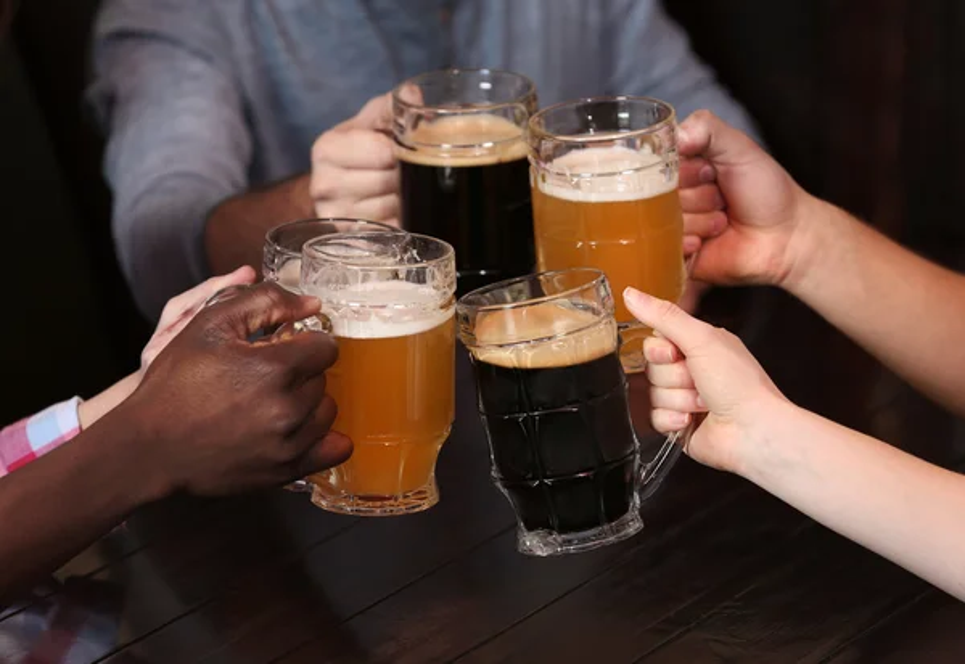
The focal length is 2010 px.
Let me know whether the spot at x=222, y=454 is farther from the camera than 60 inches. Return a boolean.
False

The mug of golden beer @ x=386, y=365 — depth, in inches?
That's 42.5 inches.

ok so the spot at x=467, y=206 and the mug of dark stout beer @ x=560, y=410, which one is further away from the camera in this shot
Probably the spot at x=467, y=206.

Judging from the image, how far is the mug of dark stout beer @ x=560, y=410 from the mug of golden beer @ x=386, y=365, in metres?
That's roughly 0.098 metres.

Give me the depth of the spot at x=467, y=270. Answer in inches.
Approximately 53.5 inches.

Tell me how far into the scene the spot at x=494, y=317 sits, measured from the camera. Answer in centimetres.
Roughly 106.8 centimetres.

